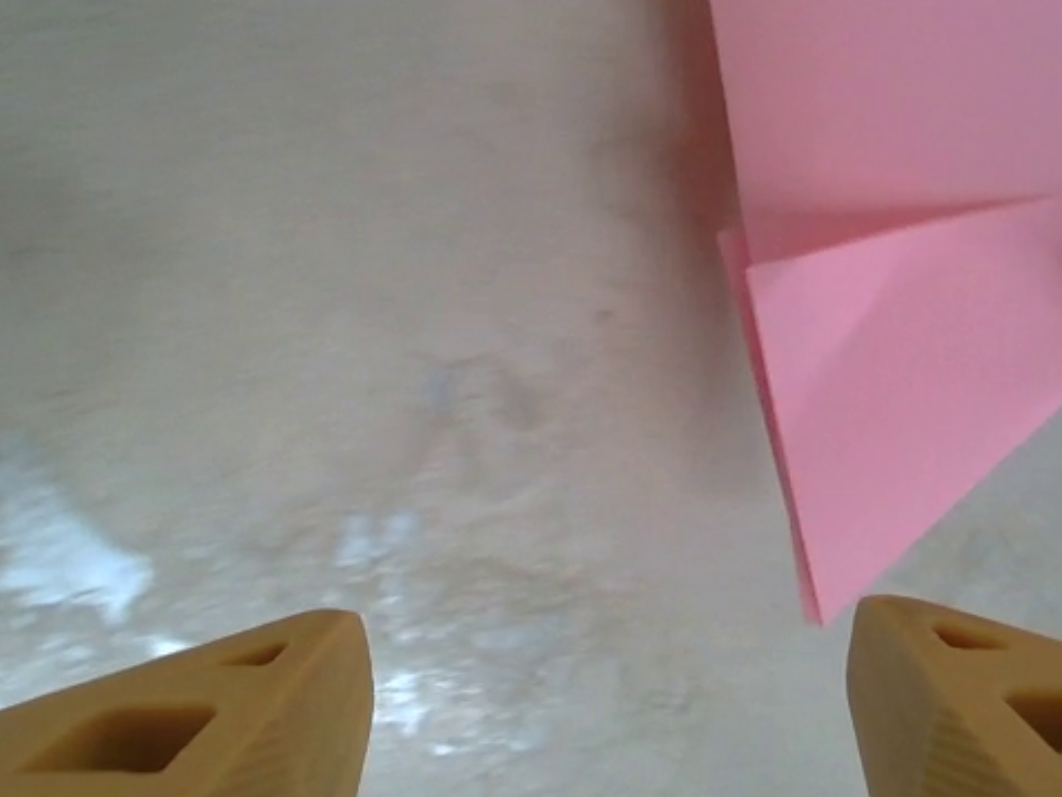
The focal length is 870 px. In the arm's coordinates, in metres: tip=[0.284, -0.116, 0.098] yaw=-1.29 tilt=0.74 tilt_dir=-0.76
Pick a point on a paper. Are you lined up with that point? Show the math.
Paper: at (938, 41)
Spot straight below the gripper: (317, 469)
Error right in the image ≈ 0.092 m
Error up in the image ≈ 0.078 m
Image right, in the arm's axes = (cos(yaw), sin(yaw)) = (cos(-1.29), sin(-1.29)) = (0.277, -0.961)
Image up, in the arm's axes = (-sin(yaw), cos(yaw)) = (0.961, 0.277)
Move = error right * image right + error up * image up = 0.092 * (0.277, -0.961) + 0.078 * (0.961, 0.277) = (0.100, -0.067) m
New position = tip + move = (0.284, -0.116) + (0.100, -0.067) = (0.384, -0.183) m
Distance to move = sqrt(0.100^2 + (-0.067)^2) = 0.120 m
Lined up (within 0.02 m)? 0.120 >= 0.02, so no
